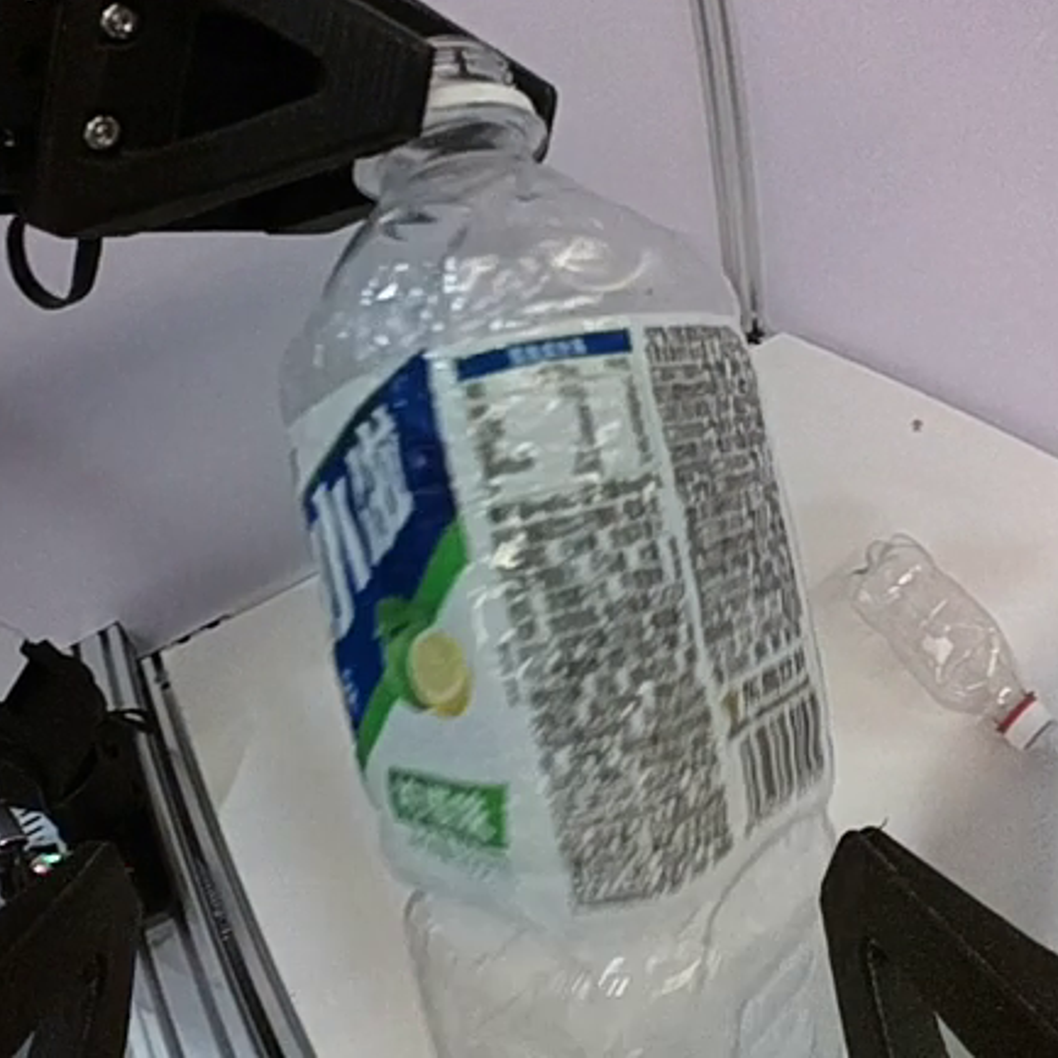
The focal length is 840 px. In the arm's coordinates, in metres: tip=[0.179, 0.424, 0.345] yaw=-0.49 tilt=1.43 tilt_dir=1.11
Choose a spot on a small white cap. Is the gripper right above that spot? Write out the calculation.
Small white cap: pixel (1029, 722)
Spot straight below the gripper: (500, 935)
Offset right in the image ~ 0.252 m
Offset up in the image ~ 0.195 m
Image right, in the arm's axes = (cos(yaw), sin(yaw)) = (cos(-0.49), sin(-0.49)) = (0.882, -0.471)
Image up, in the arm's axes = (-sin(yaw), cos(yaw)) = (0.471, 0.882)
Move = offset right * image right + offset up * image up = 0.252 * (0.882, -0.471) + 0.195 * (0.471, 0.882) = (0.314, 0.053) m
New position = tip + move = (0.179, 0.424) + (0.314, 0.053) = (0.493, 0.477) m
Distance to move = sqrt(0.314**2 + 0.053**2) = 0.318 m
Lined up (within 0.02 m)? 0.318 >= 0.02, so no
